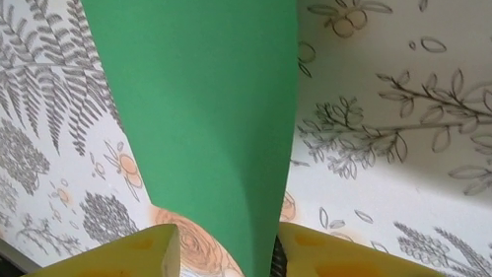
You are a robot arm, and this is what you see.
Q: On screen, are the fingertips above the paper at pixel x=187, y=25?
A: no
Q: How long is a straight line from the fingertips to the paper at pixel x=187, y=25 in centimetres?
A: 6.4
